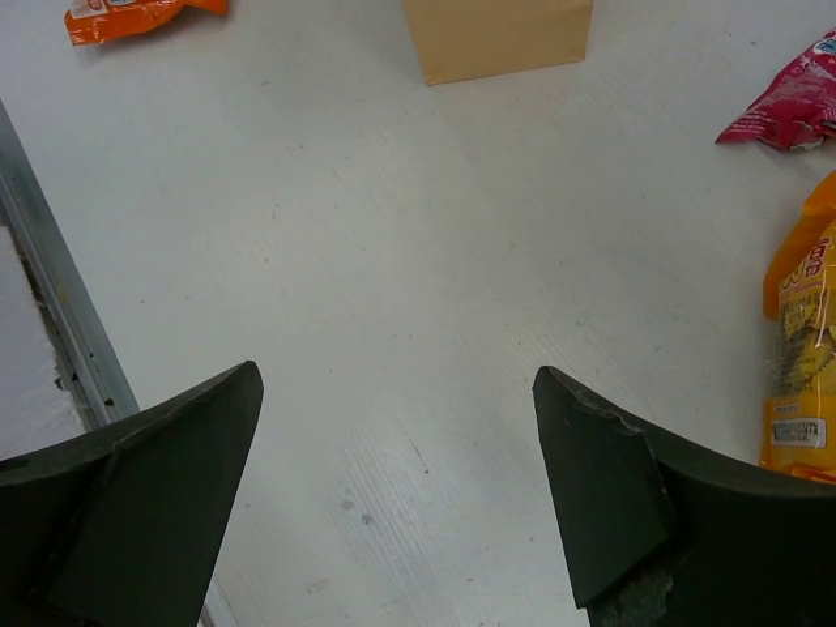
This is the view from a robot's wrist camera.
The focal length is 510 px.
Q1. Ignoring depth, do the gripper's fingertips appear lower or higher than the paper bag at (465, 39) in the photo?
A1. lower

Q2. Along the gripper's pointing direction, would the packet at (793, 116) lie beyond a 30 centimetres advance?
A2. no

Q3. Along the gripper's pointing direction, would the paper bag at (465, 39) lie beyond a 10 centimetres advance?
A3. yes

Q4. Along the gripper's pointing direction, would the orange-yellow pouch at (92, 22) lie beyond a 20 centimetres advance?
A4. yes

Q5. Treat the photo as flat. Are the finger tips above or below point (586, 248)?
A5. below

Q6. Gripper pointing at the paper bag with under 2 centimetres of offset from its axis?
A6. no

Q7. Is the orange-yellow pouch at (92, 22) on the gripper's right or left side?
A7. left

